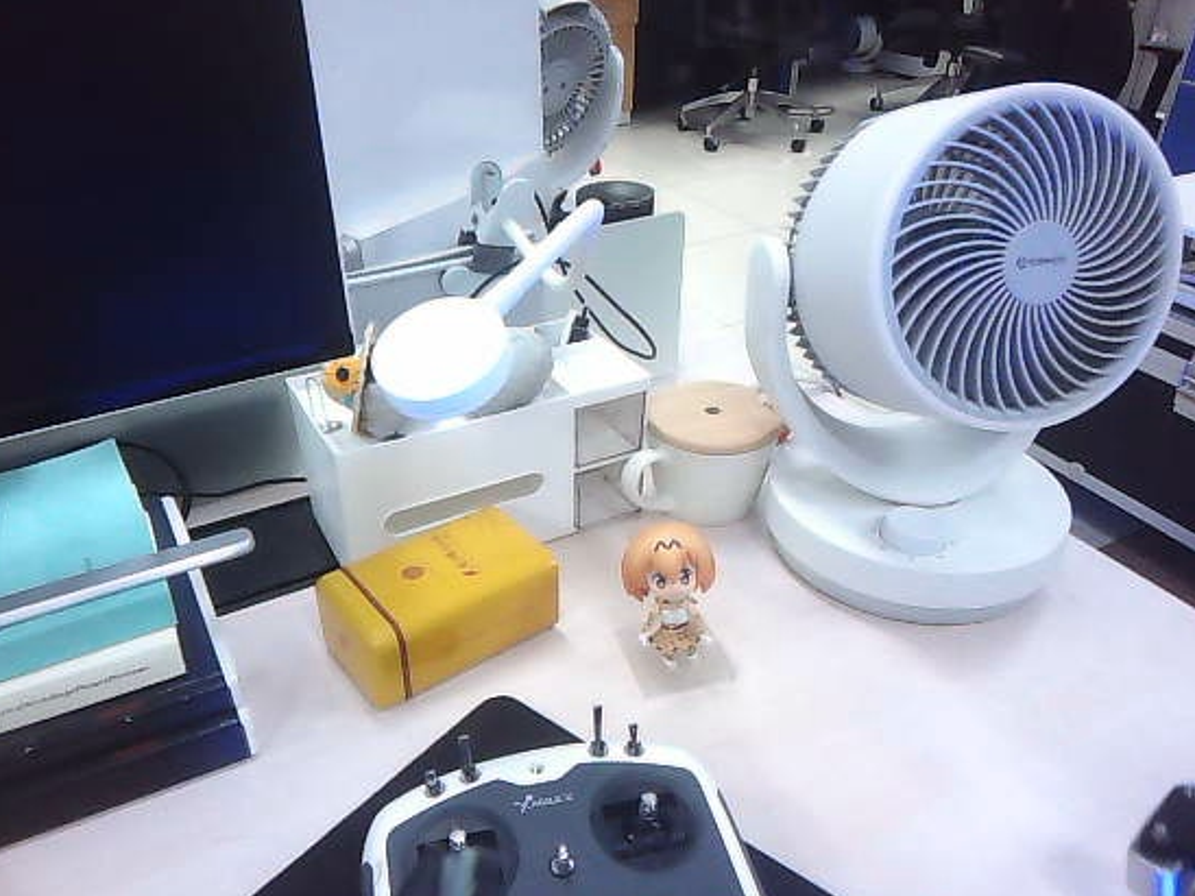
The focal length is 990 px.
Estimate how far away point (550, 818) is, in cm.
46.3
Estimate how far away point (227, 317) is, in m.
0.56
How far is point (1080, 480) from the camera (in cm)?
201.1
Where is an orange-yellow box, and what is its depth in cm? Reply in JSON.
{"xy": [459, 591], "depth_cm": 60.7}
